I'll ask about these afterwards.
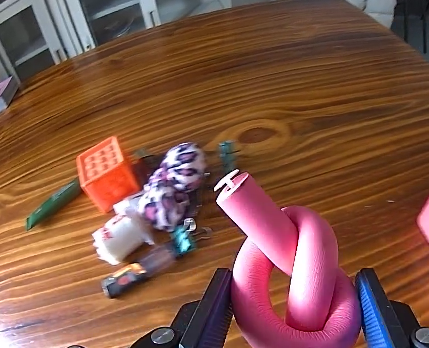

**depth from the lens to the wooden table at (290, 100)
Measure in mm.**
Roughly 406 millimeters.

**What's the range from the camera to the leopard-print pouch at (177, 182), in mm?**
Roughly 296 millimeters.

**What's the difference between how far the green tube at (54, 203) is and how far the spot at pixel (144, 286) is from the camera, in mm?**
Roughly 76 millimeters.

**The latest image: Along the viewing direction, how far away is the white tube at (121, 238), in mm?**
Roughly 281 millimeters.

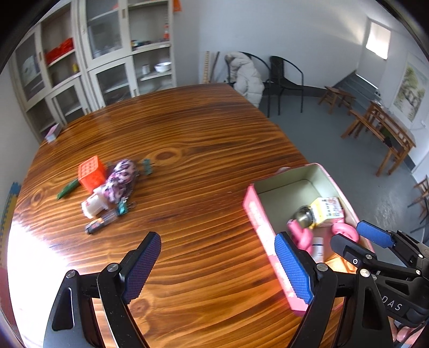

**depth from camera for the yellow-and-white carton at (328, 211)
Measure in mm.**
Roughly 241 millimeters.

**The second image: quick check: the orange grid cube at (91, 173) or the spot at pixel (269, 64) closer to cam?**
The orange grid cube at (91, 173).

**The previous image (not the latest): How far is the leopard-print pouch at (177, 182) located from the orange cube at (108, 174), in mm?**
Roughly 79 millimeters.

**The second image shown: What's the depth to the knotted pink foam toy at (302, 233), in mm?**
Roughly 221 millimeters.

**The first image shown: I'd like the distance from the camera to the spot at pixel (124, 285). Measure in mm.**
Roughly 275 millimeters.

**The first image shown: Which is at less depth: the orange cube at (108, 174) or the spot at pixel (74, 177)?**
The orange cube at (108, 174).

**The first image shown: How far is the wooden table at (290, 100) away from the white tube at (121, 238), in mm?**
Roughly 273 millimeters.

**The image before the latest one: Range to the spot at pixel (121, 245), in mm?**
Roughly 282 millimeters.

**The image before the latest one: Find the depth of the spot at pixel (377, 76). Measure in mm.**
Roughly 415 millimeters.

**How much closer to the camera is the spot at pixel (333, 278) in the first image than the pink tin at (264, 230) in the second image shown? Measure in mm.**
133 millimeters.

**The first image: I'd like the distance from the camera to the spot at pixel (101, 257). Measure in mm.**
Roughly 285 millimeters.

